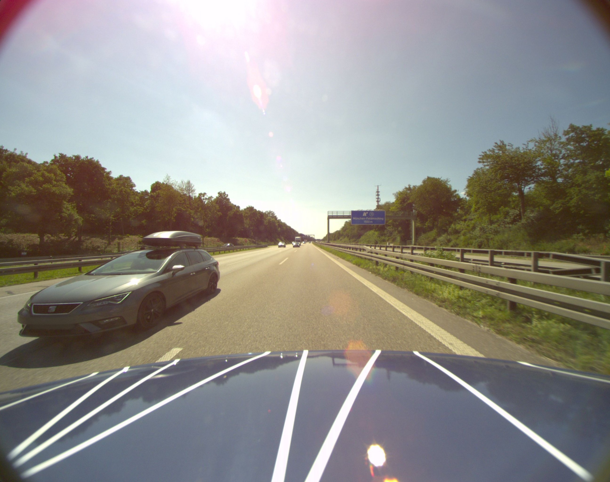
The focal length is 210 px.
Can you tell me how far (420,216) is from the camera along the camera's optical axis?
57.5m

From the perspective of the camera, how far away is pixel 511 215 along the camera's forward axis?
31359mm

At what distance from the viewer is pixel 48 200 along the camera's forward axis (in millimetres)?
28601

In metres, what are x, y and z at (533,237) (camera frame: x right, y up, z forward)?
(27.95, 0.77, 26.33)

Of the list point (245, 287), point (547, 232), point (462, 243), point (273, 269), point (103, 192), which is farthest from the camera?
point (103, 192)

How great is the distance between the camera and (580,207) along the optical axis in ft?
72.0

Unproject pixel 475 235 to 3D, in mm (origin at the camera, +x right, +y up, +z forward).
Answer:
(28261, 1282, 35674)

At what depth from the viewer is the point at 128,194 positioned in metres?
43.1

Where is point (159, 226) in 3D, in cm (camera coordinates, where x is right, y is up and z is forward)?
(-4540, 518, 6645)

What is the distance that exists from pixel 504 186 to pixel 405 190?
34.4m

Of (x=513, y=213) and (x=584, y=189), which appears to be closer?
(x=584, y=189)

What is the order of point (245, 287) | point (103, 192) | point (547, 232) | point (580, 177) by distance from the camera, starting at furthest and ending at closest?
point (103, 192) → point (547, 232) → point (580, 177) → point (245, 287)

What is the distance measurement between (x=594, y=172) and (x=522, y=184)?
270 inches

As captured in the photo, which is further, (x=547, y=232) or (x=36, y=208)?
(x=36, y=208)

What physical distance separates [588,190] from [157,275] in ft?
125

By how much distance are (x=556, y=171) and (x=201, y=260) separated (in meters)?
39.5

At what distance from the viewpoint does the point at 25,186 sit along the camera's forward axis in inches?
1091

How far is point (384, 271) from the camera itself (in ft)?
31.9

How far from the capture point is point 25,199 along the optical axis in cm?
2647

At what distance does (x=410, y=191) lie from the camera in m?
60.5

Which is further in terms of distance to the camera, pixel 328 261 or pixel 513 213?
pixel 513 213

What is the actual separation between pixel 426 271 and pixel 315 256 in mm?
15059

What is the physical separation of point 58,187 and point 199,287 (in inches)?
1619
